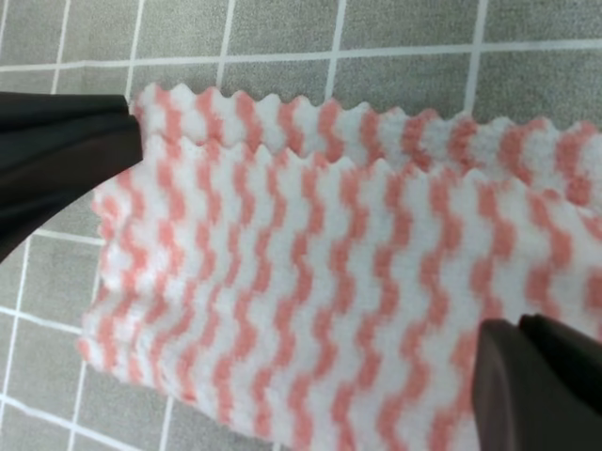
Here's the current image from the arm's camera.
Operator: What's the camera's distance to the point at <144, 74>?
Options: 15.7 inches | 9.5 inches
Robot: 9.5 inches
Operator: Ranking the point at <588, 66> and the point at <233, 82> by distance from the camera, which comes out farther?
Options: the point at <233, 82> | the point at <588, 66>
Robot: the point at <233, 82>
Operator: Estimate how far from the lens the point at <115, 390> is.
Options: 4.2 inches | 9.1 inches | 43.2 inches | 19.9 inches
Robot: 9.1 inches
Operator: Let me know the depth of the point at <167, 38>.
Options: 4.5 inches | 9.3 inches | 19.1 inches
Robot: 9.3 inches
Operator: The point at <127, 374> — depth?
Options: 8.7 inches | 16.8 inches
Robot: 8.7 inches
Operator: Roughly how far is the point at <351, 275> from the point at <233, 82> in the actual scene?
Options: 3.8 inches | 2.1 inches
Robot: 3.8 inches
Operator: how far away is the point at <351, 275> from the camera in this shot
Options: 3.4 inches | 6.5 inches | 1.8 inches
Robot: 6.5 inches
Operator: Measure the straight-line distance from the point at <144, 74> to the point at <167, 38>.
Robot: 0.7 inches.
